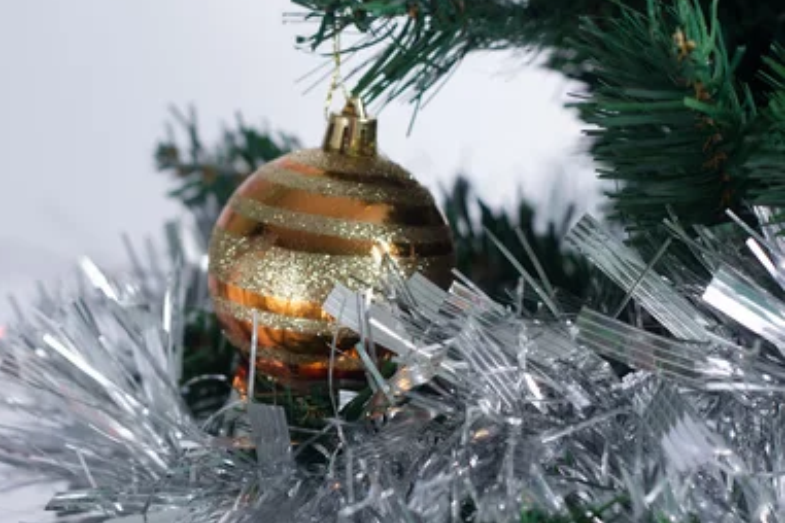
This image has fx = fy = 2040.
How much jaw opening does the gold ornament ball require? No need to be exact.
60 millimeters

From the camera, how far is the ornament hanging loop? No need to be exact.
515 millimeters

